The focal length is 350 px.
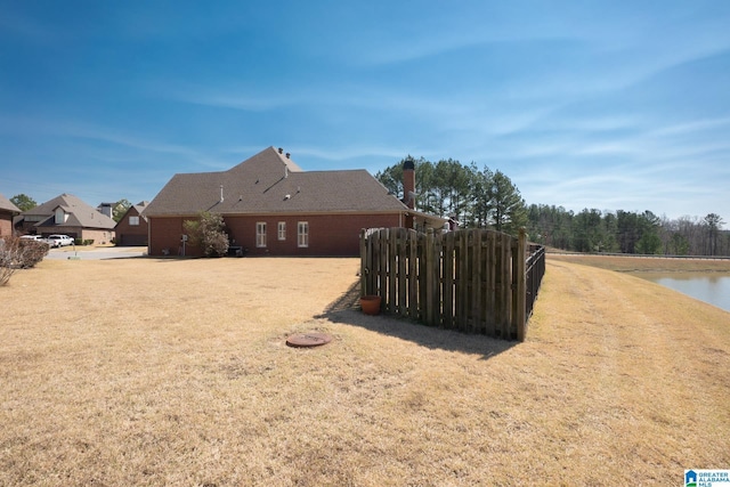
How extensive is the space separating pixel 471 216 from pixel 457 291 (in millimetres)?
44650

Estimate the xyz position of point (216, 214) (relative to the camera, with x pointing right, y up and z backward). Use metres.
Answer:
(-10.29, 1.97, -24.06)

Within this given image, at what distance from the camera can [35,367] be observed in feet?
13.7

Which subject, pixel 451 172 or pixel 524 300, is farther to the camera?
pixel 451 172

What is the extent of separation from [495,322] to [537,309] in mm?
2801

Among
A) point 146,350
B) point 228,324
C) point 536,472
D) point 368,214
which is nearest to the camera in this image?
point 536,472

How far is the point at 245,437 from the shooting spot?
2867 millimetres

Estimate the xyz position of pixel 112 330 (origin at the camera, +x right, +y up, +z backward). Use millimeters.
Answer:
(-4178, -1434, -5758)

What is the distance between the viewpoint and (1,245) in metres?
11.4

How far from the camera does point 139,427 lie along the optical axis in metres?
2.98

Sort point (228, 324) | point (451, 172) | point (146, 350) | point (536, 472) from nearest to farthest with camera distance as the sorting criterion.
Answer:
point (536, 472) → point (146, 350) → point (228, 324) → point (451, 172)

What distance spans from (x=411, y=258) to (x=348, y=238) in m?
16.5

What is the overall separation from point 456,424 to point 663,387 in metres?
2.79

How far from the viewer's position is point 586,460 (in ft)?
8.76

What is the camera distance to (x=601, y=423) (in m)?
3.18

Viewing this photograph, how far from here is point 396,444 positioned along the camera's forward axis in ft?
9.20

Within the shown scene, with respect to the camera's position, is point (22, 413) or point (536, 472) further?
point (22, 413)

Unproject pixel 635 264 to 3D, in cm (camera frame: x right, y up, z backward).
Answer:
(2728, -207, -3506)

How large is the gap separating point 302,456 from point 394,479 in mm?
712

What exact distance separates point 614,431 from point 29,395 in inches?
220

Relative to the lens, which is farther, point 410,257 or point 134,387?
point 410,257

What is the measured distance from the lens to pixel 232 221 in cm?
2497

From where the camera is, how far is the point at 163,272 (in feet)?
47.6
